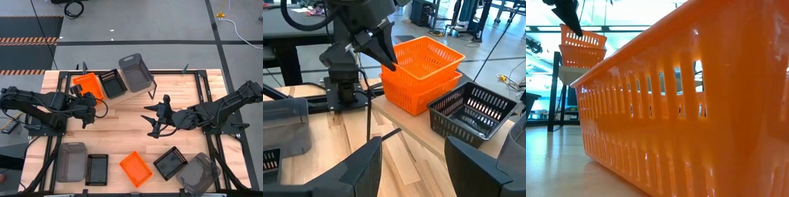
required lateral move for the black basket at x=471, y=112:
right
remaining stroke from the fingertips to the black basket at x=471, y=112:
303 millimeters
